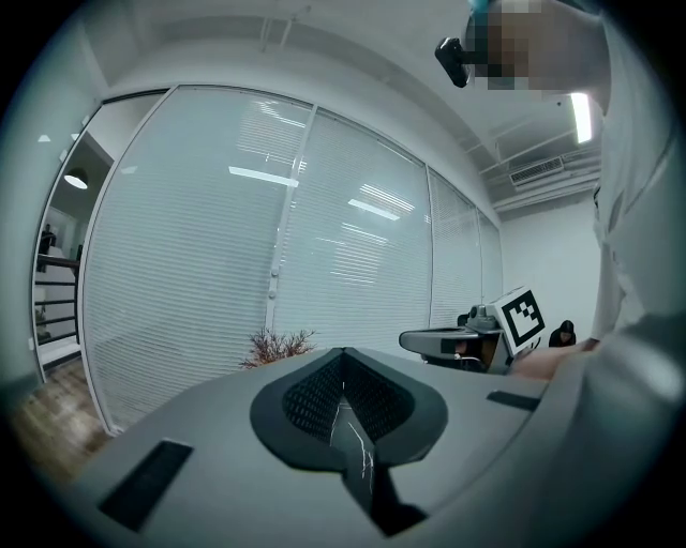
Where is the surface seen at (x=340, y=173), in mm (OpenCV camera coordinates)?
(-11, -589, 877)

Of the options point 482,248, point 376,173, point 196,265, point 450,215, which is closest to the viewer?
point 196,265

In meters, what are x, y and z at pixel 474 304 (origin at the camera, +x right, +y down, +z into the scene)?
(1.433, 0.350, 1.456)

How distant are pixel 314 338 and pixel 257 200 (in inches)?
28.39

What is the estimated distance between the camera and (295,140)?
2.536 ft

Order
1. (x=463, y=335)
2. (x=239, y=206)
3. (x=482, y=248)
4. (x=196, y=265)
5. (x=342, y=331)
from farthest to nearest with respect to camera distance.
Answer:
(x=482, y=248), (x=342, y=331), (x=239, y=206), (x=196, y=265), (x=463, y=335)

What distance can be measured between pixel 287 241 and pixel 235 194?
1.133 feet

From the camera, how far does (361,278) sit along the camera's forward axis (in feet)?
2.89

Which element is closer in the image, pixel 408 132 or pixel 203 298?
pixel 203 298

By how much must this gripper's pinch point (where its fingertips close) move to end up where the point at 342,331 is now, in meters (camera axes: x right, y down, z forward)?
(-0.007, 0.254, 0.701)

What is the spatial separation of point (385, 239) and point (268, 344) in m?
0.83

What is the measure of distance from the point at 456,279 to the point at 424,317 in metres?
0.55

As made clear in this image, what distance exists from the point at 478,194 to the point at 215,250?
2.95 m

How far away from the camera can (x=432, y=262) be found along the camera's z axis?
1148mm

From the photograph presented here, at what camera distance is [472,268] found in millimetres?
1469

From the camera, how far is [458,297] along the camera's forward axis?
1299 millimetres

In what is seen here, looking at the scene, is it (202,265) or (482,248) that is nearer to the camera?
(202,265)

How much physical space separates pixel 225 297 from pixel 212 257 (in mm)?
181

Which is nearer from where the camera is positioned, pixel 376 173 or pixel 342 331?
pixel 342 331

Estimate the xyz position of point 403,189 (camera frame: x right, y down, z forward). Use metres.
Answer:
(0.458, -0.617, 1.090)

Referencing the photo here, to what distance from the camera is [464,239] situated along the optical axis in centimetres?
144.0

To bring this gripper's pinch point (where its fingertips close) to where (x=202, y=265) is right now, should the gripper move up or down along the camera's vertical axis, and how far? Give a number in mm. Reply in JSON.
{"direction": "up", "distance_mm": 81}

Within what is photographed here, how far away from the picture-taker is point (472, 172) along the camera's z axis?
179.4cm

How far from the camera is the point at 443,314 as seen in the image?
3.860 feet

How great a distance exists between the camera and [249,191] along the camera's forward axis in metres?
0.67

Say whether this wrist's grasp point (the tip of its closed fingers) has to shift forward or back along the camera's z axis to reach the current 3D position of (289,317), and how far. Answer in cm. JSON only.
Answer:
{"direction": "forward", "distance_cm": 60.2}

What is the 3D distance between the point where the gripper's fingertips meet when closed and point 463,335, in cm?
15.0
